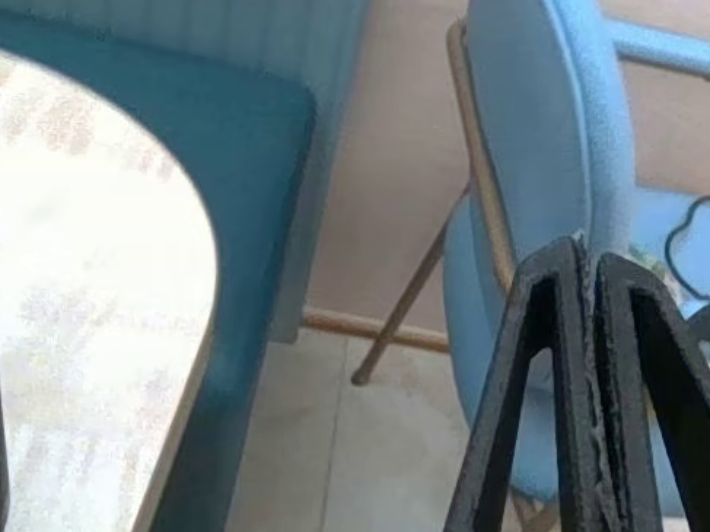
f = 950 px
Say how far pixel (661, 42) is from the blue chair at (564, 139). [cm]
About 58.1 cm
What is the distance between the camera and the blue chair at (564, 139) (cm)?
About 61.0 cm
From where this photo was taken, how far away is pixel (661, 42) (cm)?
About 111.0 cm
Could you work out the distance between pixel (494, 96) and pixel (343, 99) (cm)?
About 44.9 cm
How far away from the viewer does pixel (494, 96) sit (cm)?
About 78.3 cm
